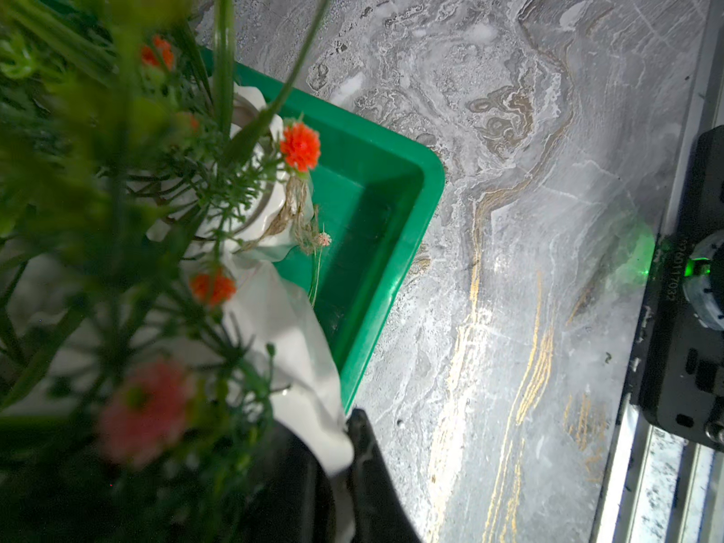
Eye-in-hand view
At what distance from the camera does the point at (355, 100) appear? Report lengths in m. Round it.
0.23 meters
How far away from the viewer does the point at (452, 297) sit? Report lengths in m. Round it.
0.22 meters
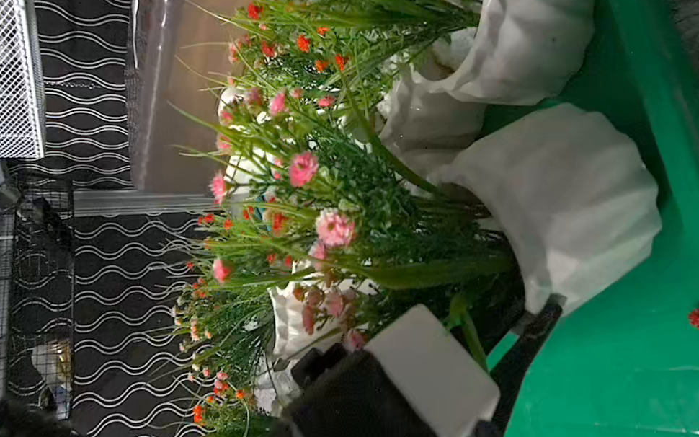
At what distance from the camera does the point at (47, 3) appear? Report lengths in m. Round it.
0.59 meters
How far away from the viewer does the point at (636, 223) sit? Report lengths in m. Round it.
0.21 meters
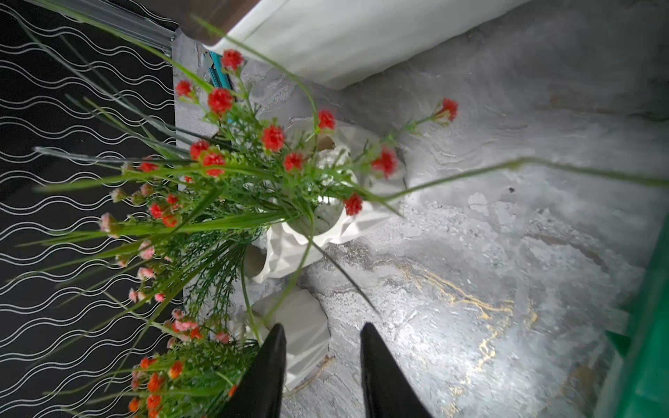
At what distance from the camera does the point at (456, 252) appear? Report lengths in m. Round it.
0.18 meters
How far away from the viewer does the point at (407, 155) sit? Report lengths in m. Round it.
0.20 meters
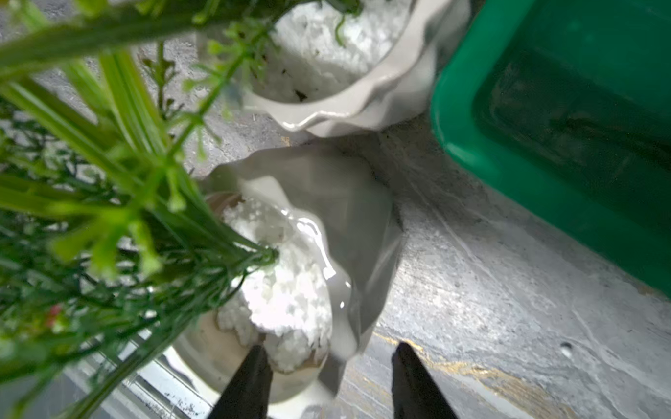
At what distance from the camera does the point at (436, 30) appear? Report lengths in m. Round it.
0.09 meters
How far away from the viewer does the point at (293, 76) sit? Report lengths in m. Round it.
0.11 meters
